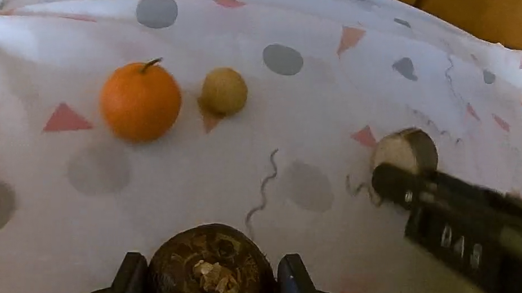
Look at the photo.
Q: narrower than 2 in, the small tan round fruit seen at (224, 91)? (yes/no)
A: Yes
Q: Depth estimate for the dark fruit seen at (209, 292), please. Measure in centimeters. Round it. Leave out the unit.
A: 10
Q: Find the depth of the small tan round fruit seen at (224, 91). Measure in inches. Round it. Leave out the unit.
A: 7
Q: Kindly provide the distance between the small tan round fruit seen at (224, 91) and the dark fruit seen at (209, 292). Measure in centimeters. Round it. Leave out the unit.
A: 12
